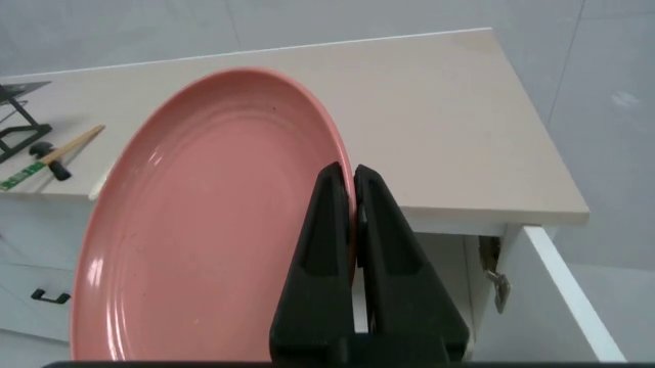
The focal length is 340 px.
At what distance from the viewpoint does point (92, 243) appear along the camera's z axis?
0.584 feet

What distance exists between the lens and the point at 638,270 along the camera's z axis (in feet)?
3.364

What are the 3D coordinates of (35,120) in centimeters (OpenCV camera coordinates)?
(-66.1, -15.1, 76.0)

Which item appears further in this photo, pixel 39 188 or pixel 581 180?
pixel 581 180

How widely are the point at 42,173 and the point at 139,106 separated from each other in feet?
0.775

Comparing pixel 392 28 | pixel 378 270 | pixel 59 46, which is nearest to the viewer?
pixel 378 270

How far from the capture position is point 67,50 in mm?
1071

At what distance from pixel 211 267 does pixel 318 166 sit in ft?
0.236

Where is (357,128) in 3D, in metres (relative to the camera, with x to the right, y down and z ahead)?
(0.048, -0.082, 0.482)

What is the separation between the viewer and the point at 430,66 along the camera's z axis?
625mm

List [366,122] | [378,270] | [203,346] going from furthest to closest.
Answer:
[366,122]
[203,346]
[378,270]

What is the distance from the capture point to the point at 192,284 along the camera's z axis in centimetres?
15.9

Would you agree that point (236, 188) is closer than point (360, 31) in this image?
Yes

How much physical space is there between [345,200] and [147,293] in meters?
0.126

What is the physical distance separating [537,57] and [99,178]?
0.909 metres

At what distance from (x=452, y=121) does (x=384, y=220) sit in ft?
1.336

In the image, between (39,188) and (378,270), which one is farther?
(39,188)

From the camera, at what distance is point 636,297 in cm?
96.3

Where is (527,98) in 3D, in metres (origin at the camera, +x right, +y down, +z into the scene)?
(0.291, -0.125, 0.475)

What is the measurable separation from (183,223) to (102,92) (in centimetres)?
87.1

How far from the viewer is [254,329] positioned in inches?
5.33

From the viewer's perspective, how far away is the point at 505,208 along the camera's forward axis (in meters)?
0.319

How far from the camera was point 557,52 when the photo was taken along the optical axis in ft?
2.432
